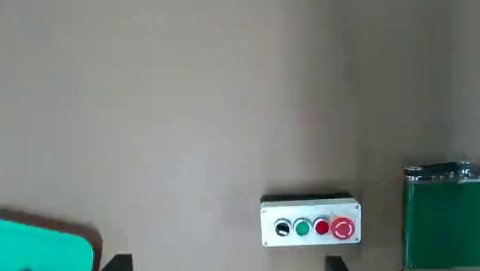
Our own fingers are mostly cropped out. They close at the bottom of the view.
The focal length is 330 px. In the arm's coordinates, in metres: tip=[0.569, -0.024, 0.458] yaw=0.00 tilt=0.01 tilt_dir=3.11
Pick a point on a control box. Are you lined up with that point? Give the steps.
Control box: at (292, 221)
Going straight down, the gripper lands at: (251, 150)
Offset right in the picture ≈ 0.072 m
Offset up in the picture ≈ -0.114 m
Picture right, in the arm's axes = (cos(yaw), sin(yaw)) = (cos(0.00), sin(0.00)) = (1.000, 0.000)
Picture up, in the arm's axes = (-sin(yaw), cos(yaw)) = (0.000, 1.000)
Move = offset right × picture right + offset up × picture up = 0.072 × (1.000, 0.000) + (-0.114) × (0.000, 1.000) = (0.072, -0.114) m
New position = tip + move = (0.569, -0.024) + (0.072, -0.114) = (0.641, -0.138) m
Length of the move = √(0.072² + (-0.114)²) = 0.135 m
Lined up (within 0.02 m)? 0.135 ≥ 0.02, so no
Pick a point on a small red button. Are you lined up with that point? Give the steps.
Small red button: at (343, 228)
Going straight down, the gripper lands at: (251, 150)
Offset right in the picture ≈ 0.155 m
Offset up in the picture ≈ -0.120 m
Picture right, in the arm's axes = (cos(yaw), sin(yaw)) = (cos(0.00), sin(0.00)) = (1.000, 0.000)
Picture up, in the arm's axes = (-sin(yaw), cos(yaw)) = (0.000, 1.000)
Move = offset right × picture right + offset up × picture up = 0.155 × (1.000, 0.000) + (-0.120) × (0.000, 1.000) = (0.155, -0.120) m
New position = tip + move = (0.569, -0.024) + (0.155, -0.120) = (0.724, -0.144) m
Length of the move = √(0.155² + (-0.120)²) = 0.196 m
Lined up (within 0.02 m)? 0.196 ≥ 0.02, so no
